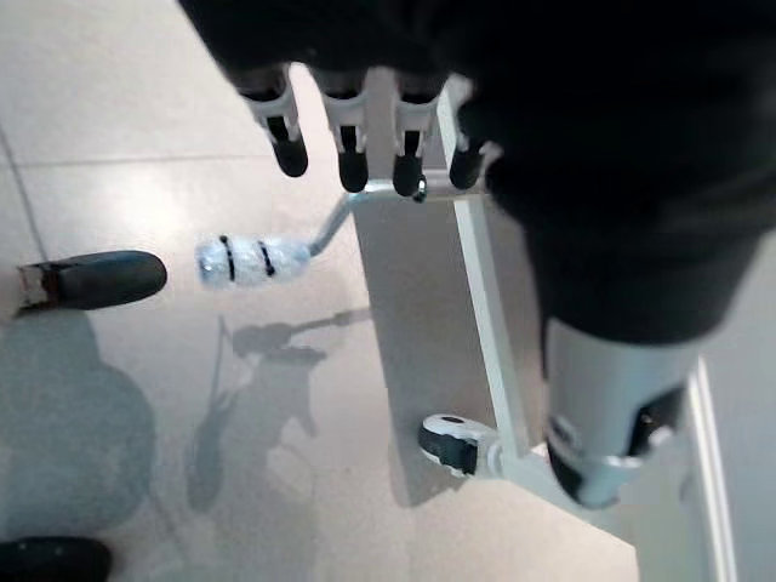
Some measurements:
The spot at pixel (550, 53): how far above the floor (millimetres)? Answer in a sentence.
Its height is 566 mm.
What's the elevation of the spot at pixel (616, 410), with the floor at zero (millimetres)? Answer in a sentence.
Its height is 549 mm.
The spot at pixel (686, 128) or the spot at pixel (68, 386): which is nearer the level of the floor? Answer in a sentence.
It's the spot at pixel (68, 386).
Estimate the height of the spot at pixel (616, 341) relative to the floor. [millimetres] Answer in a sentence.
It's 557 mm up.
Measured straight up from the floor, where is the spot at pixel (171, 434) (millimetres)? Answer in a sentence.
Its height is 0 mm.
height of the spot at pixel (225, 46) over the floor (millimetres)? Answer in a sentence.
Its height is 526 mm.
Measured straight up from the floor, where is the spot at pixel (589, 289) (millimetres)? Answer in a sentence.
It's 559 mm up.
